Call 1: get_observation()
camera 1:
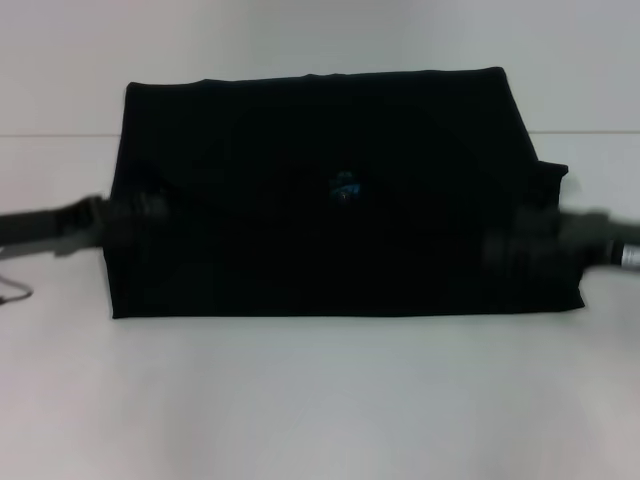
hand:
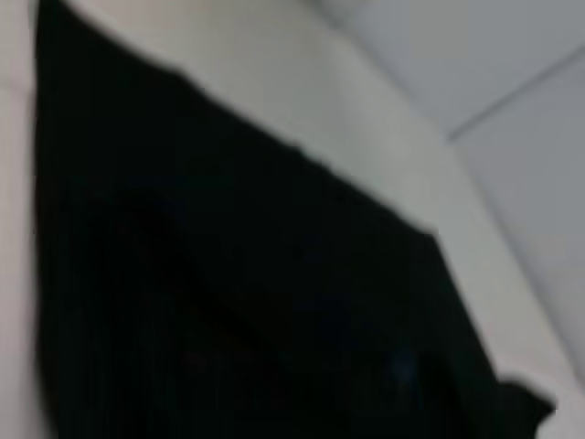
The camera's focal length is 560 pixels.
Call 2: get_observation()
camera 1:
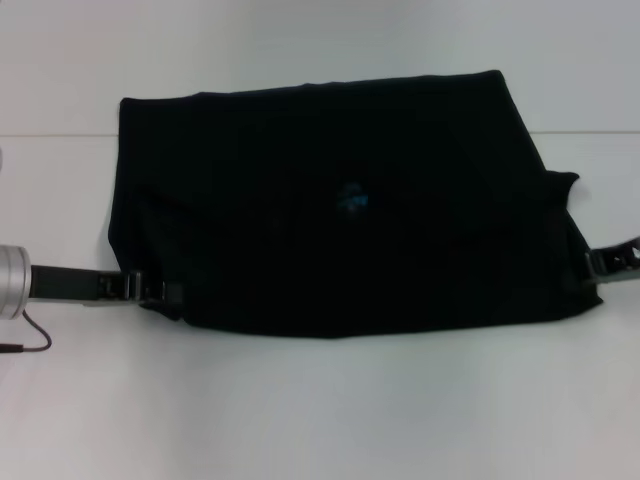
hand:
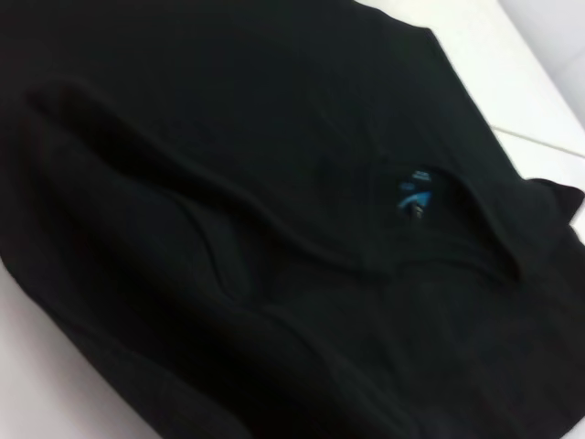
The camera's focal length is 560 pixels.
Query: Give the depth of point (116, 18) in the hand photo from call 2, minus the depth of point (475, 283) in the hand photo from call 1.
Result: -0.449 meters
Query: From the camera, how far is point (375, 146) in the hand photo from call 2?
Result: 0.412 meters
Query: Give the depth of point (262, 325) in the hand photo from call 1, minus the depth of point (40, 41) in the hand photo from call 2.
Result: 0.067 meters
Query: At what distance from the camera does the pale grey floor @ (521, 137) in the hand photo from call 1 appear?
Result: 1.092 meters
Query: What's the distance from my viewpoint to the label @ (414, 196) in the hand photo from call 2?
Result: 0.404 meters
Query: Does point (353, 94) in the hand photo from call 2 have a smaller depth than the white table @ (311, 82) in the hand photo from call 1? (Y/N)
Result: Y
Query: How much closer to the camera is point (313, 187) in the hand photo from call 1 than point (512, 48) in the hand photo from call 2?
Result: 0.318 meters
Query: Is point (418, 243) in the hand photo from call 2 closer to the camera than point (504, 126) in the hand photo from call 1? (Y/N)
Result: Y
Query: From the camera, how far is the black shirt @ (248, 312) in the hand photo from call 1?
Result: 0.334 meters
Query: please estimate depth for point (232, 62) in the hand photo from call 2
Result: 0.363 meters
